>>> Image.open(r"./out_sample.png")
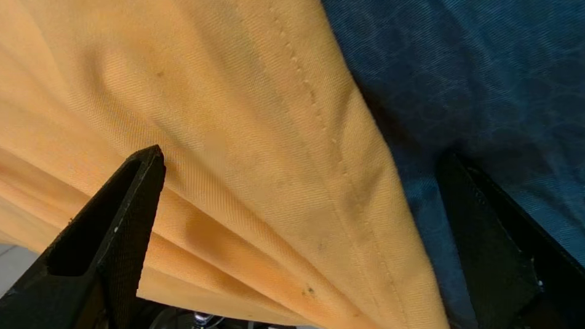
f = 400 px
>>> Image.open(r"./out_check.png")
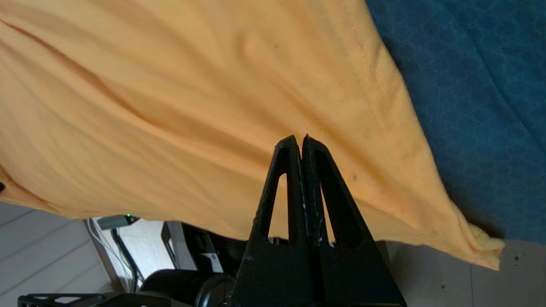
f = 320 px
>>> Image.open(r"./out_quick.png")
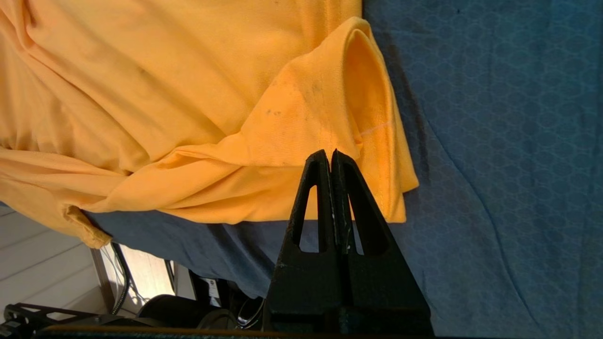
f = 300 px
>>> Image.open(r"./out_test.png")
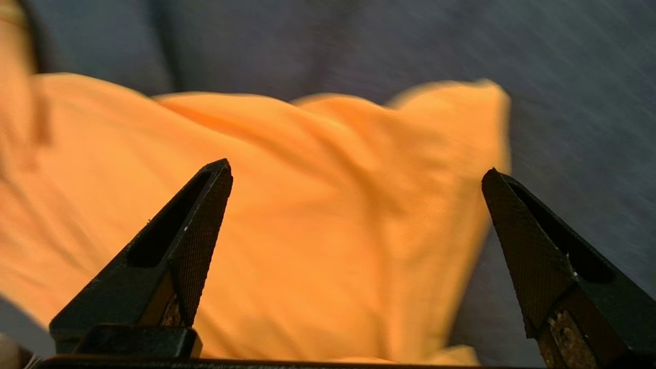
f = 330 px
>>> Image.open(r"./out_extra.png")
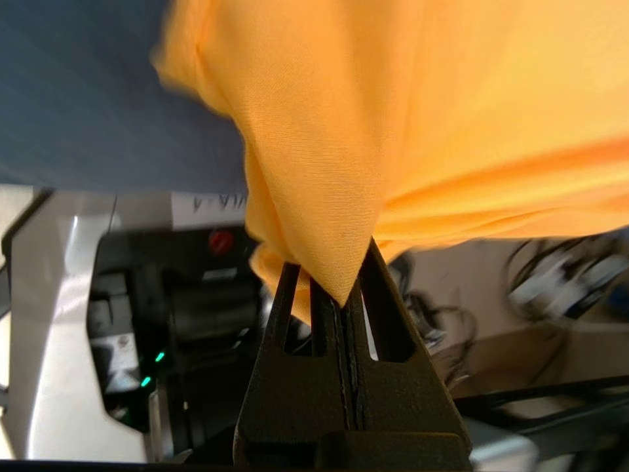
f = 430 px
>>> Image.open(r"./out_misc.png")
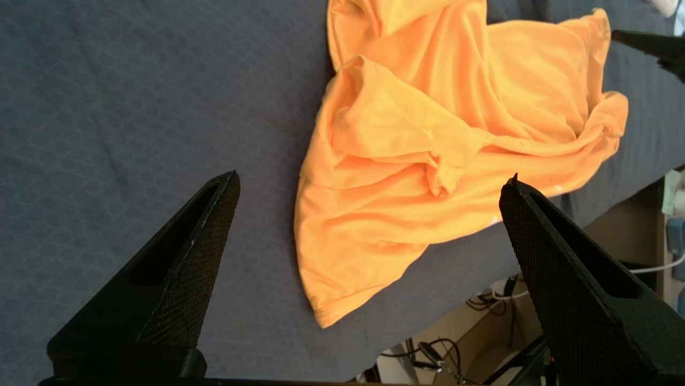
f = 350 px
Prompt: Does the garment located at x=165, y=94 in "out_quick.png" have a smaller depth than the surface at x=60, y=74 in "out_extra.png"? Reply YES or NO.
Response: NO

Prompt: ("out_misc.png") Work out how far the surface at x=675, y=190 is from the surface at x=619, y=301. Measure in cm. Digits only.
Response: 132.7

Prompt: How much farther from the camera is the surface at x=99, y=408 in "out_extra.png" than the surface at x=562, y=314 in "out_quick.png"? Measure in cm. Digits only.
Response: 36.8

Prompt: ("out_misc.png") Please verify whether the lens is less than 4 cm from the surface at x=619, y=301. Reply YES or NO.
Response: NO

